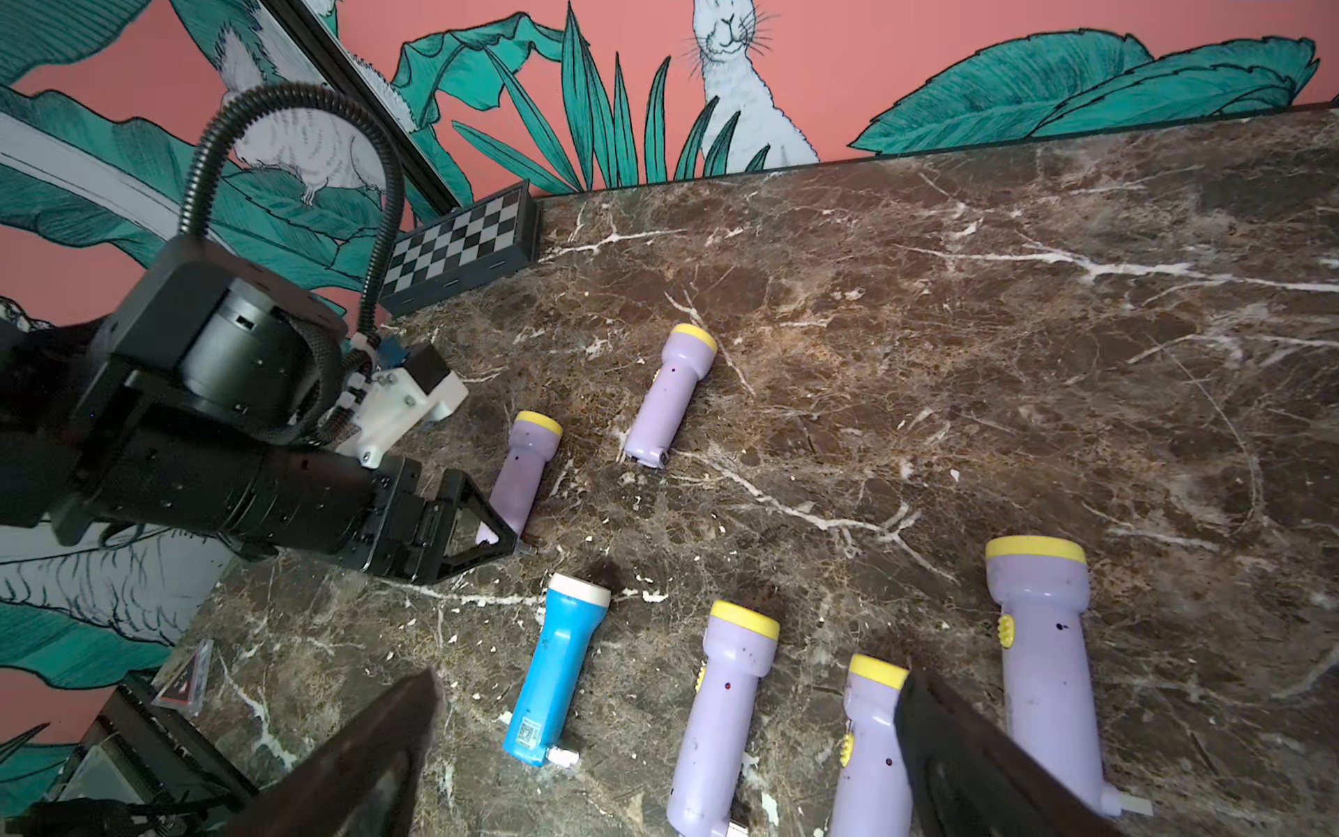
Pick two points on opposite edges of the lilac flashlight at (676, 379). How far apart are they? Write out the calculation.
Real size ≈ 12.1 cm
Edges: (639, 461), (700, 329)
Size in the image = √((700 − 639)² + (461 − 329)²) = 145 px
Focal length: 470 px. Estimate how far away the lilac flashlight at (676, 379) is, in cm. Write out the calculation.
Depth = focal length × real size / size in the image = 470 × 12.1 / 145 = 39.2 cm
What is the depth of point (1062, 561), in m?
0.25
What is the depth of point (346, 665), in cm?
43.7
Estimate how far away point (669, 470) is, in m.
0.41
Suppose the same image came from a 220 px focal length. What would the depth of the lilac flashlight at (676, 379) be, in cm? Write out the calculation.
Depth = focal length × real size / size in the image = 220 × 12.1 / 145 = 18.4 cm
